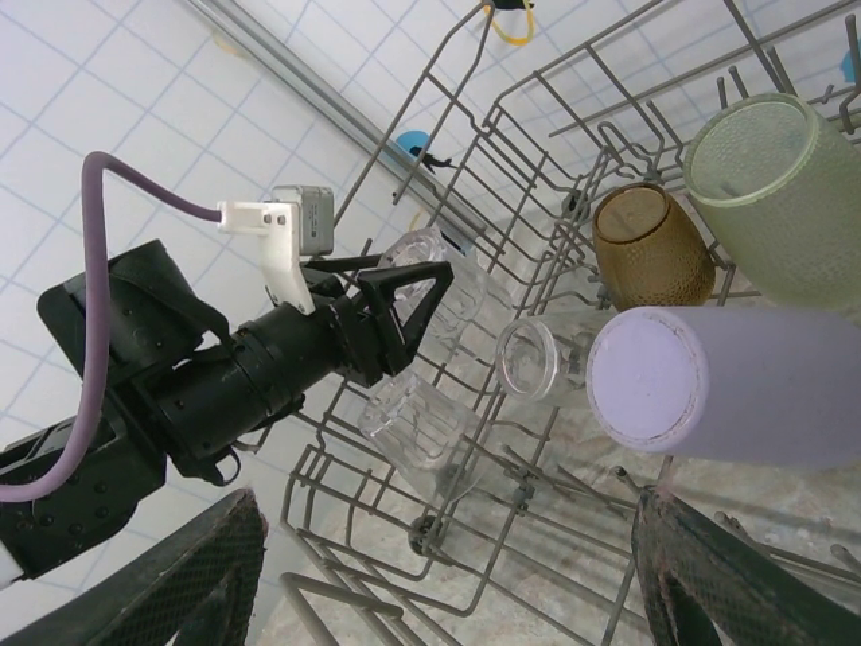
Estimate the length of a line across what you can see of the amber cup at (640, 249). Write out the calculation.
Physical size ~ 6.2 cm
Edge pixels: (598, 257), (701, 238)
Apparent size = sqrt((701 - 598)**2 + (257 - 238)**2) = 105 px
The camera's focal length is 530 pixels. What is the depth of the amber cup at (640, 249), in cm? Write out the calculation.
Depth = focal length * physical size / apparent size = 530 * 6.2 / 105 = 31.3 cm
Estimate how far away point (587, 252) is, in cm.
56.7
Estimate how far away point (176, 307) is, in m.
0.269
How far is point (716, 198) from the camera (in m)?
0.246
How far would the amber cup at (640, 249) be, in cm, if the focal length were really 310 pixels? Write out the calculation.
Depth = focal length * physical size / apparent size = 310 * 6.2 / 105 = 18.3 cm
